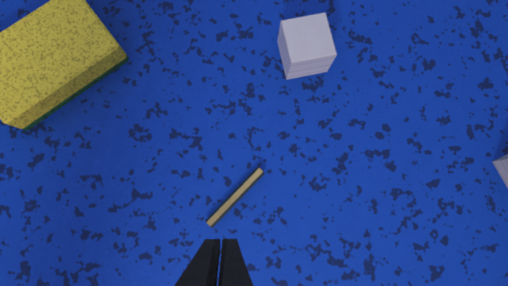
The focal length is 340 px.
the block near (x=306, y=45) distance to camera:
28.4 cm.
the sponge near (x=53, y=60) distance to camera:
28.9 cm.
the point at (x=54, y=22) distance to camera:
29.5 cm.
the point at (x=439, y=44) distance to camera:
32.8 cm.
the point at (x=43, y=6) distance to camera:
29.8 cm.
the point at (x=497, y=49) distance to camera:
32.8 cm.
